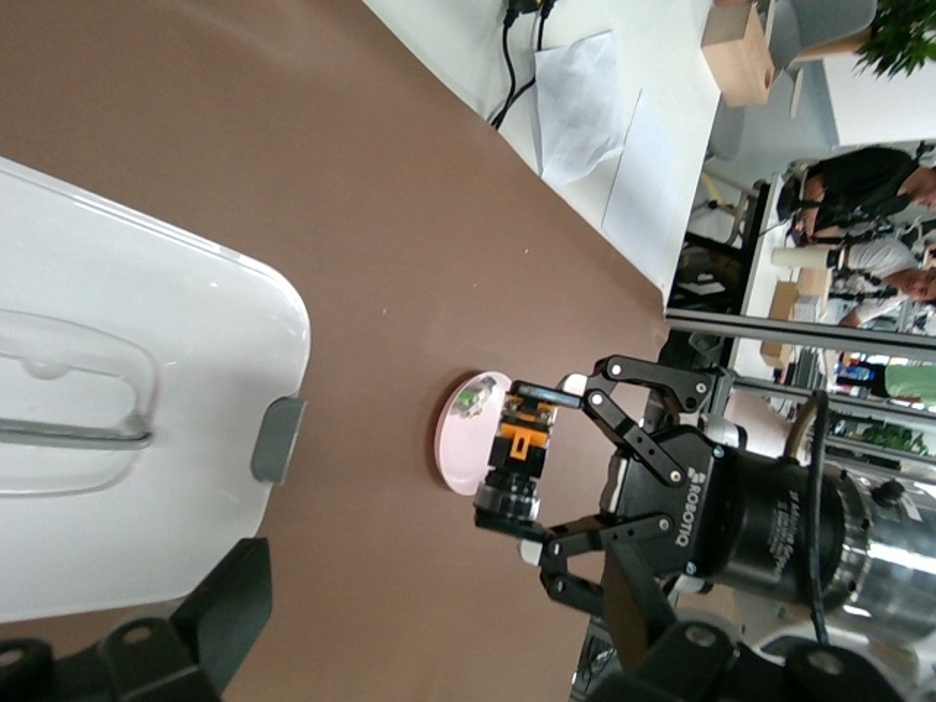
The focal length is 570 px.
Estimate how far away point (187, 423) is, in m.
0.365
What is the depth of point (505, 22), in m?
0.759
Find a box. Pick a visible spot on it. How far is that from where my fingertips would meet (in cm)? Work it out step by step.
Where the fingertips would meet: pixel (437, 571), depth ≈ 16.4 cm
Box: pixel (736, 51), depth ≈ 124.6 cm
Forward = object depth − fingertip depth = 124.6 − 16.4 = 108.2 cm
Right of the fingertips ≈ 59.5 cm
Down from the fingertips ≈ -74.0 cm
Straight-line distance = √(forward² + right² + down²) = √(108.2² + 59.5² + (-74.0)²) = 144.0 cm
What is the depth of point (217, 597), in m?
0.120
